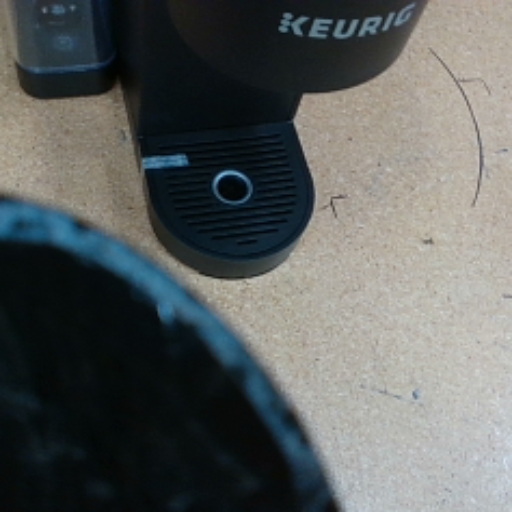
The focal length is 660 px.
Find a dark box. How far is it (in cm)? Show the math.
Position in the image: (61, 44)
Opposite edges: (16, 48), (115, 48)
Apparent size = 115 - 16 = 99 px
True size ~ 7.2 cm
Distance = focal length * true size / apparent size = 660 * 7.2 / 99 = 48.0 cm
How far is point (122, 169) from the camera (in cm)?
50.0
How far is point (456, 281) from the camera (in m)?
0.48
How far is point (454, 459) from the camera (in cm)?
42.7
